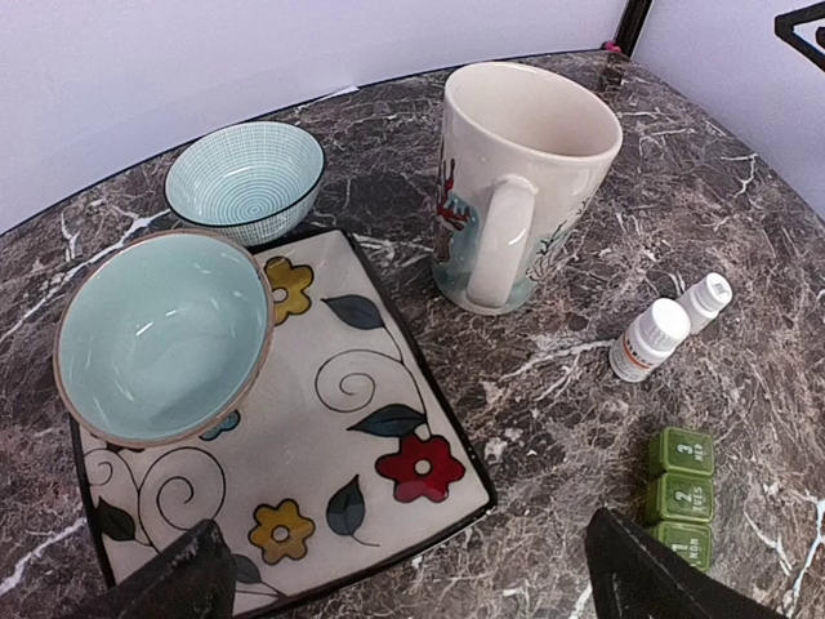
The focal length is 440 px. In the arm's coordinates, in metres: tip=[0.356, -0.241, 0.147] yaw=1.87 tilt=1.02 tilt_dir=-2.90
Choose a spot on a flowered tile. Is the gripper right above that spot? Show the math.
Flowered tile: pixel (344, 448)
Going straight down, the gripper lands at: (389, 563)
Gap right in the picture ≈ -0.024 m
Gap up in the picture ≈ 0.061 m
Picture right, in the arm's axes = (cos(yaw), sin(yaw)) = (cos(1.87), sin(1.87)) = (-0.295, 0.956)
Picture up, in the arm's axes = (-sin(yaw), cos(yaw)) = (-0.956, -0.295)
Move = gap right × picture right + gap up × picture up = -0.024 × (-0.295, 0.956) + 0.061 × (-0.956, -0.295) = (-0.051, -0.041) m
Goal = tip + move = (0.356, -0.241) + (-0.051, -0.041) = (0.305, -0.282) m
Distance to move = √((-0.051)² + (-0.041)²) = 0.065 m
Lined up (within 0.02 m)? 0.065 ≥ 0.02, so no
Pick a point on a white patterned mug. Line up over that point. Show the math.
White patterned mug: pixel (522, 213)
Going straight down, the gripper lands at: (389, 563)
Gap right in the picture ≈ 0.047 m
Gap up in the picture ≈ 0.122 m
Picture right, in the arm's axes = (cos(yaw), sin(yaw)) = (cos(1.87), sin(1.87)) = (-0.295, 0.956)
Picture up, in the arm's axes = (-sin(yaw), cos(yaw)) = (-0.956, -0.295)
Move = gap right × picture right + gap up × picture up = 0.047 × (-0.295, 0.956) + 0.122 × (-0.956, -0.295) = (-0.130, 0.009) m
Goal = tip + move = (0.356, -0.241) + (-0.130, 0.009) = (0.226, -0.232) m
Distance to move = √((-0.130)² + 0.009²) = 0.130 m
Lined up before moving (within 0.02 m)? 0.130 ≥ 0.02, so no
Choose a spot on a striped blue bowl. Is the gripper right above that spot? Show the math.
Striped blue bowl: pixel (245, 183)
Going straight down, the gripper lands at: (389, 563)
Gap right in the picture ≈ -0.111 m
Gap up in the picture ≈ 0.244 m
Picture right, in the arm's axes = (cos(yaw), sin(yaw)) = (cos(1.87), sin(1.87)) = (-0.295, 0.956)
Picture up, in the arm's axes = (-sin(yaw), cos(yaw)) = (-0.956, -0.295)
Move = gap right × picture right + gap up × picture up = -0.111 × (-0.295, 0.956) + 0.244 × (-0.956, -0.295) = (-0.201, -0.178) m
Goal = tip + move = (0.356, -0.241) + (-0.201, -0.178) = (0.155, -0.419) m
Distance to move = √((-0.201)² + (-0.178)²) = 0.268 m
Lined up (within 0.02 m)? 0.268 ≥ 0.02, so no
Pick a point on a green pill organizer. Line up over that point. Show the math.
Green pill organizer: pixel (679, 450)
Going straight down, the gripper lands at: (389, 563)
Gap right in the picture ≈ 0.171 m
Gap up in the picture ≈ 0.048 m
Picture right, in the arm's axes = (cos(yaw), sin(yaw)) = (cos(1.87), sin(1.87)) = (-0.295, 0.956)
Picture up, in the arm's axes = (-sin(yaw), cos(yaw)) = (-0.956, -0.295)
Move = gap right × picture right + gap up × picture up = 0.171 × (-0.295, 0.956) + 0.048 × (-0.956, -0.295) = (-0.096, 0.149) m
Goal = tip + move = (0.356, -0.241) + (-0.096, 0.149) = (0.260, -0.092) m
Distance to move = √((-0.096)² + 0.149²) = 0.177 m
Lined up before moving (within 0.02 m)? 0.177 ≥ 0.02, so no
